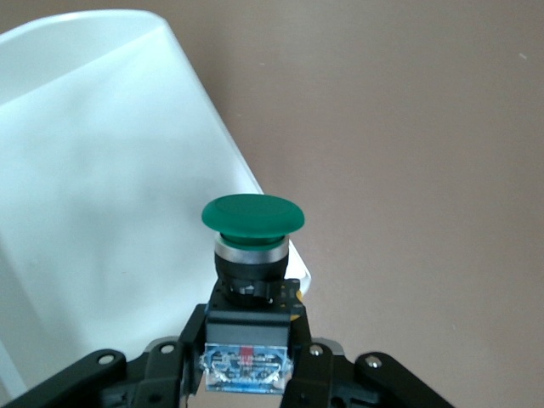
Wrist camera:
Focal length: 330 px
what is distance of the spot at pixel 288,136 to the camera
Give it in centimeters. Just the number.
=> 35.7
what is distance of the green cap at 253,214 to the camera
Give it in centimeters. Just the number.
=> 12.4
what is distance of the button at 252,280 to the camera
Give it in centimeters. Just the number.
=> 12.2
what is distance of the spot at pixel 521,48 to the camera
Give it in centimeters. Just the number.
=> 37.8
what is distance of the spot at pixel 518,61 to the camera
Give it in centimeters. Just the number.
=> 37.7
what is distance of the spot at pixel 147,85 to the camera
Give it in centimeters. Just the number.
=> 29.6
